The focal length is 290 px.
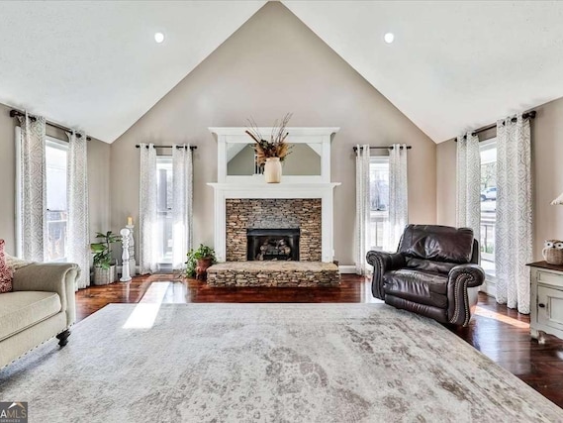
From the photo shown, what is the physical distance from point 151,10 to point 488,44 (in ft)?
12.3

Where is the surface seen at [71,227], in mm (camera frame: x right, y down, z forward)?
(-3045, 228, 4158)

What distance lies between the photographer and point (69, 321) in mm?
2462

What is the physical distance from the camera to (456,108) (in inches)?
162

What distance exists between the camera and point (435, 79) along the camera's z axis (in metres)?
3.89

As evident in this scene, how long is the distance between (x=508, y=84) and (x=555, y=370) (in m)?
2.90

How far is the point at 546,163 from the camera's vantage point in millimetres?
3203

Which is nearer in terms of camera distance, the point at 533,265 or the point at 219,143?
the point at 533,265

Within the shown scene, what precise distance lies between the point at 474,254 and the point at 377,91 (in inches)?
128

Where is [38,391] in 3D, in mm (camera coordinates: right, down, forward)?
(-1562, 1155, 1838)

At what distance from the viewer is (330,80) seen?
5.04m

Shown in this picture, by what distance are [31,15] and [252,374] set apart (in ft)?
12.0

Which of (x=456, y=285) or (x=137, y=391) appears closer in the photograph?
(x=137, y=391)

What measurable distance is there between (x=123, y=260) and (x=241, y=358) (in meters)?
3.40

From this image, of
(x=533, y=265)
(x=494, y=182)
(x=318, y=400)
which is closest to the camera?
(x=318, y=400)

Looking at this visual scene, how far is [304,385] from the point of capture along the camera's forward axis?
189cm

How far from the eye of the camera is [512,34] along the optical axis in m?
2.77

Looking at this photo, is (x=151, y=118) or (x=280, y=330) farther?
(x=151, y=118)

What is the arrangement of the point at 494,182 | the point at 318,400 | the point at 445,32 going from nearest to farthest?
the point at 318,400
the point at 445,32
the point at 494,182

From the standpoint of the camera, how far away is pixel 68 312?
2458mm

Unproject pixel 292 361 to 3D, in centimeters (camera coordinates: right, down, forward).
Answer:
(8, 114, 220)

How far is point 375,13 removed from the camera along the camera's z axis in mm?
3572

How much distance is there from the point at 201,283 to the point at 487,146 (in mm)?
4701
